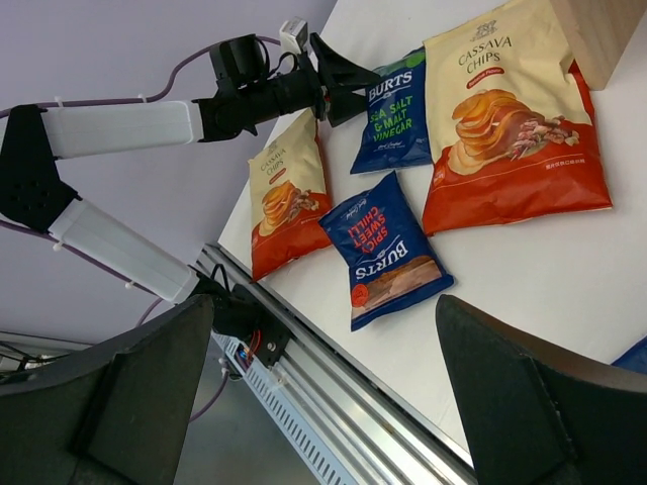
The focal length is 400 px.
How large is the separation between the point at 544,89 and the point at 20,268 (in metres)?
0.873

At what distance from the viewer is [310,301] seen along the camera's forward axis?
0.609m

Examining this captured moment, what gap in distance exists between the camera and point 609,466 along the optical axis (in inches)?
2.41

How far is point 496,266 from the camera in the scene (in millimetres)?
421

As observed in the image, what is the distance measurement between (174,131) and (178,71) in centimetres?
33.2

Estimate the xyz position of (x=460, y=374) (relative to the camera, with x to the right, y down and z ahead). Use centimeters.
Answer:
(4.1, 4.0, 12.2)

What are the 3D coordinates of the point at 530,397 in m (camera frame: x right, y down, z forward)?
(0.041, 0.031, 0.080)

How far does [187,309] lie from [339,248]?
443 millimetres

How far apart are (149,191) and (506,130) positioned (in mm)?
680

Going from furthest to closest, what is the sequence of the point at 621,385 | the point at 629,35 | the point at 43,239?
the point at 43,239 → the point at 629,35 → the point at 621,385

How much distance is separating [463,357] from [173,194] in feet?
2.698

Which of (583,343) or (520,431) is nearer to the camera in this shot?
(520,431)

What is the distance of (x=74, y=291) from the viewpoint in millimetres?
784

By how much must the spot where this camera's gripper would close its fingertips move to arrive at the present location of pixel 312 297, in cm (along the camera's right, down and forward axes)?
(-2.1, 5.8, 46.0)

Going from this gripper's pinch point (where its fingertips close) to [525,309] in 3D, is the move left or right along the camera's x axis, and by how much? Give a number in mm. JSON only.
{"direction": "right", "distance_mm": 196}

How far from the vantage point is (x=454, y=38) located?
1.617ft

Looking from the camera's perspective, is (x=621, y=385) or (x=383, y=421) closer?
(x=621, y=385)

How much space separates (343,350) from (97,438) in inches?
18.75

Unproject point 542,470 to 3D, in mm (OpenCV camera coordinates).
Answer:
(42, 44, 76)

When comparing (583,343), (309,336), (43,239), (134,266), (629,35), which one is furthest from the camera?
(43,239)

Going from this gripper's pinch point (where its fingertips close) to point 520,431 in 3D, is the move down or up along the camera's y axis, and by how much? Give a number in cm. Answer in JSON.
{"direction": "down", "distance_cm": 2.1}

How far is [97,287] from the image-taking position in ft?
2.646

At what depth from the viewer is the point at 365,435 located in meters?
0.467

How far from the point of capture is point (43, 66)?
65.0 centimetres

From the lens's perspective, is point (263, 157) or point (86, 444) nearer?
point (86, 444)

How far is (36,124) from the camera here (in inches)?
16.10

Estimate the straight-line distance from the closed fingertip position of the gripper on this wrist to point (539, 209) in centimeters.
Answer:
32.1
